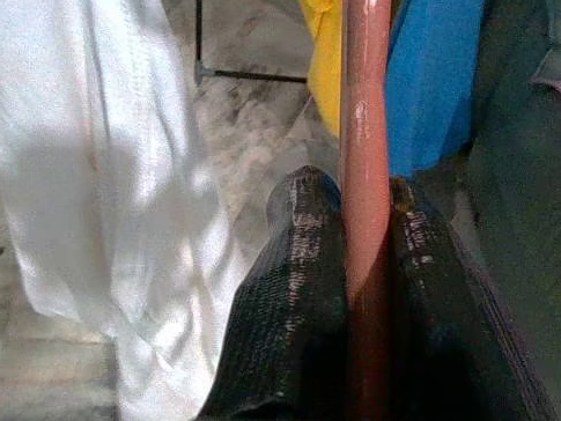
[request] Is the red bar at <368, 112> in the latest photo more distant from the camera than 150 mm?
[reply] no
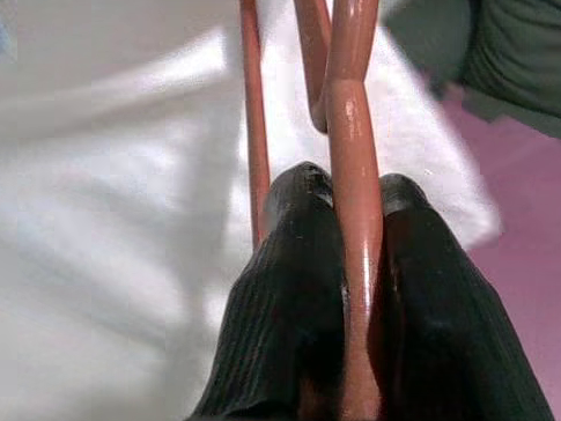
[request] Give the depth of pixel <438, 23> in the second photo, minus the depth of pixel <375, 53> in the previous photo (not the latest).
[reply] 789 mm
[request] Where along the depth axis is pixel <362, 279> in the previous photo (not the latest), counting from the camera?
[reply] 68 mm
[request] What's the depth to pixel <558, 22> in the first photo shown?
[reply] 723 mm
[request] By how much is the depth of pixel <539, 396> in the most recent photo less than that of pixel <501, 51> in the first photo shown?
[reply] 853 mm
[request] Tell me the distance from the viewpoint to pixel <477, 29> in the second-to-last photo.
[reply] 851 mm
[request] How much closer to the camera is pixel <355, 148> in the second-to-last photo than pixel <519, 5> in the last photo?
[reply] 692 mm
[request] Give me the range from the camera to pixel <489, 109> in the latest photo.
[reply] 780 mm
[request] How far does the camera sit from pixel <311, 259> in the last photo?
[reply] 64 mm
